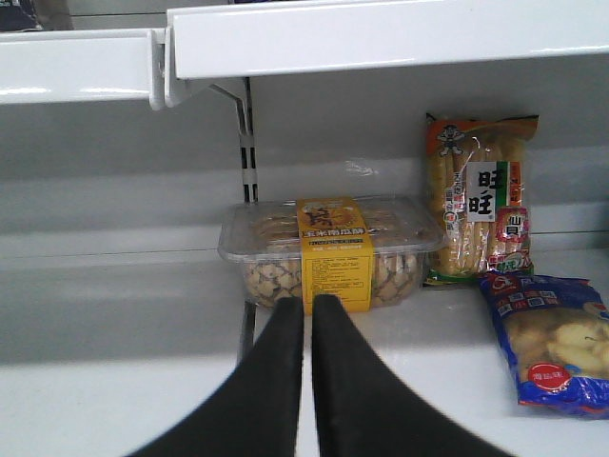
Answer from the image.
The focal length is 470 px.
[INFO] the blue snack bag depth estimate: 39.9 centimetres
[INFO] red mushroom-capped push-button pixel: no red mushroom-capped push-button in this image
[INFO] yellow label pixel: column 333, row 253
